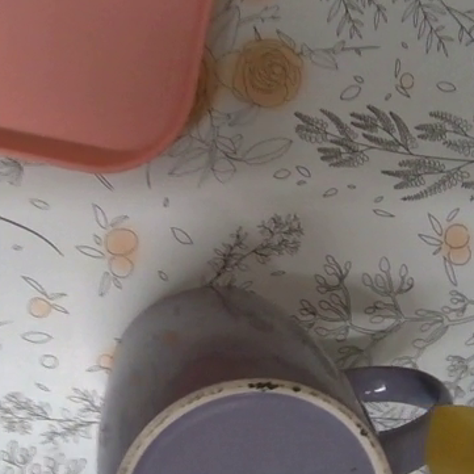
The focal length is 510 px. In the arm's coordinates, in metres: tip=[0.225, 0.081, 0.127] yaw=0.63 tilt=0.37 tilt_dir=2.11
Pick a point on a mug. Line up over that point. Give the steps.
Mug: pixel (240, 445)
Going straight down, the gripper lands at: (169, 343)
Gap right in the image ≈ 0.016 m
Gap up in the image ≈ -0.018 m
Image right, in the arm's axes = (cos(yaw), sin(yaw)) = (cos(0.63), sin(0.63)) = (0.808, 0.589)
Image up, in the arm's axes = (-sin(yaw), cos(yaw)) = (-0.589, 0.808)
Move = gap right × image right + gap up × image up = 0.016 × (0.808, 0.589) + (-0.018) × (-0.589, 0.808) = (0.024, -0.005) m
Goal = tip + move = (0.225, 0.081) + (0.024, -0.005) = (0.249, 0.076) m
Length of the move = √(0.024² + (-0.005)²) = 0.025 m
Lined up before the move (within 0.02 m)? 0.025 ≥ 0.02, so no
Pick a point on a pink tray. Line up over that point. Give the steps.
Pink tray: pixel (40, 41)
Going straight down, the gripper lands at: (169, 343)
Gap right in the image ≈ -0.046 m
Gap up in the image ≈ 0.104 m
Image right, in the arm's axes = (cos(yaw), sin(yaw)) = (cos(0.63), sin(0.63)) = (0.808, 0.589)
Image up, in the arm's axes = (-sin(yaw), cos(yaw)) = (-0.589, 0.808)
Move = gap right × image right + gap up × image up = -0.046 × (0.808, 0.589) + 0.104 × (-0.589, 0.808) = (-0.098, 0.057) m
Goal = tip + move = (0.225, 0.081) + (-0.098, 0.057) = (0.127, 0.138) m
Length of the move = √((-0.098)² + 0.057²) = 0.113 m
Lined up before the move (within 0.02 m)? 0.113 ≥ 0.02, so no
